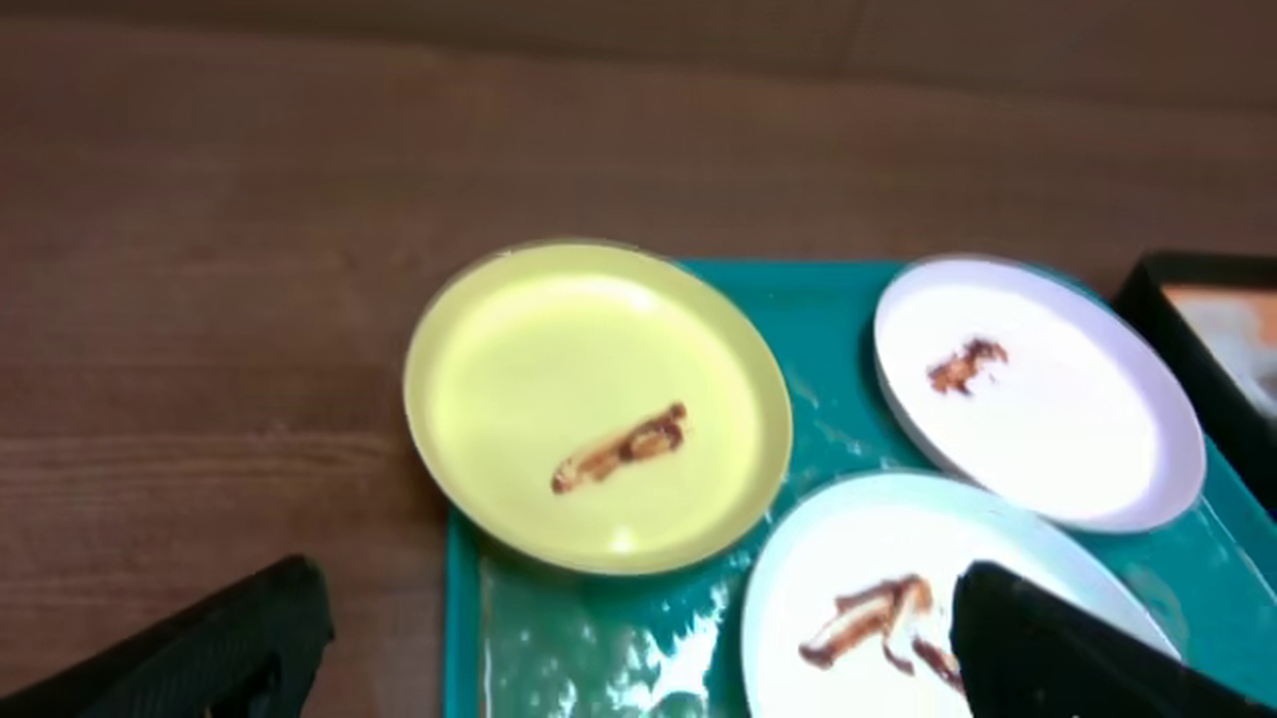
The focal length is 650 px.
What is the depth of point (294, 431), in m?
0.305
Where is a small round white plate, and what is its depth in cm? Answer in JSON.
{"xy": [1070, 429], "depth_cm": 36.4}
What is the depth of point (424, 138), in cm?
45.5
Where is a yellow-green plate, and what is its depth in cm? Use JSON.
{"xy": [573, 336], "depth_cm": 34.6}
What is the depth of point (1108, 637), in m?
0.069
